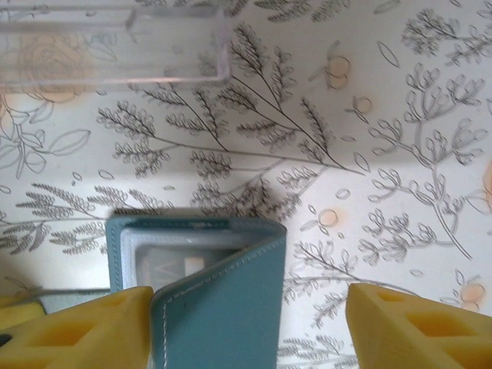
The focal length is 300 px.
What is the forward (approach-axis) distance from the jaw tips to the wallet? 8 mm ahead.
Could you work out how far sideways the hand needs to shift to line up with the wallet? Estimate: 12 mm to the left.
